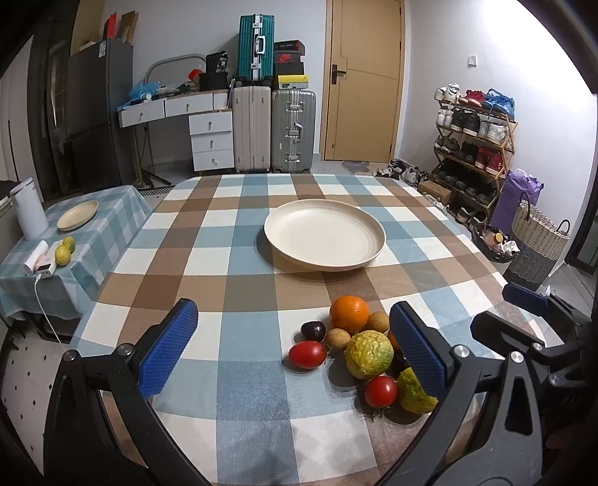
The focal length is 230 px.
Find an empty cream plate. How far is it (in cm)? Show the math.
Pixel: (324, 234)
Edges: (265, 235), (385, 235)
Size in pixels = 385 - 265 = 120 px
True size ≈ 22.8 cm
Depth = focal length × true size / size in pixels = 230 × 22.8 / 120 = 43.7 cm
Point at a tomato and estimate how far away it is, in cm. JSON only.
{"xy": [307, 354], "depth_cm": 21.9}
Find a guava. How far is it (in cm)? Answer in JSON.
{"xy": [369, 354], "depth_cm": 19.6}
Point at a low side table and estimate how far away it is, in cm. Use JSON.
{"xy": [112, 213], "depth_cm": 73.4}
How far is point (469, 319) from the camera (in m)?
0.270
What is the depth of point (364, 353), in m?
0.199
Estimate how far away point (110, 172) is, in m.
1.653
